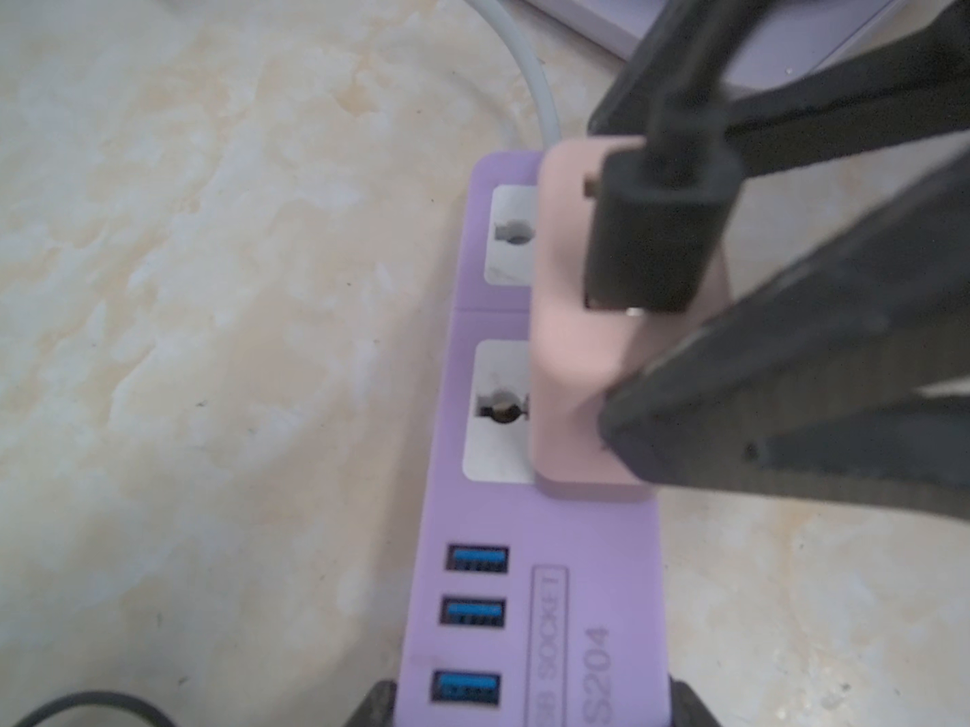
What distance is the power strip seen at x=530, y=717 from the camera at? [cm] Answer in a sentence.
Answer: The power strip seen at x=530, y=717 appears at a camera distance of 7.2 cm.
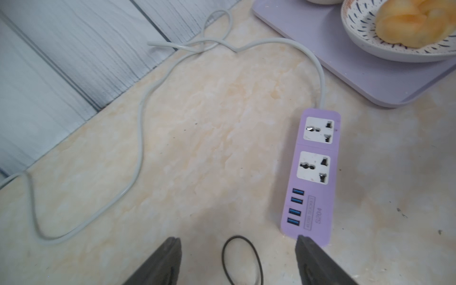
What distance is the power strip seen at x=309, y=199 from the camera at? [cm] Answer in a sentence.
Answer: The power strip seen at x=309, y=199 appears at a camera distance of 16.4 cm.
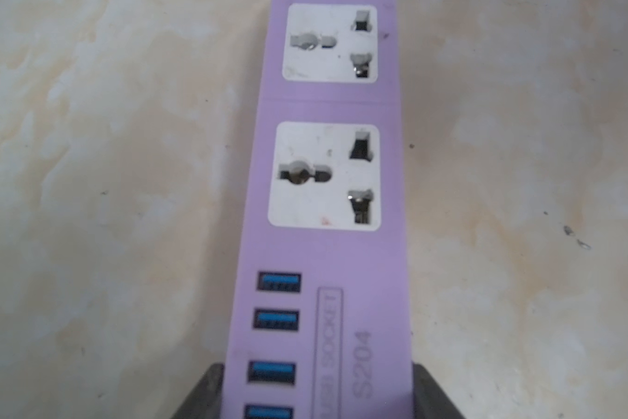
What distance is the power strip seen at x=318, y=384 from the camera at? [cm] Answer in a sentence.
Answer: The power strip appears at a camera distance of 7.6 cm.
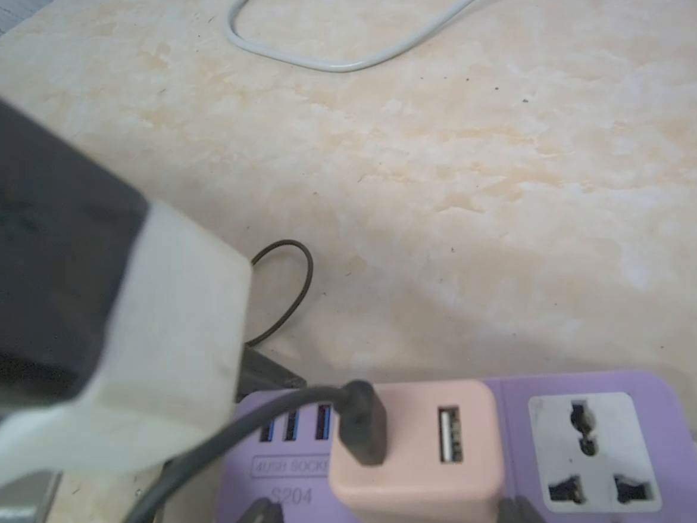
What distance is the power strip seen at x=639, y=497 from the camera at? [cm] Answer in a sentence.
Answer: The power strip seen at x=639, y=497 appears at a camera distance of 11.0 cm.
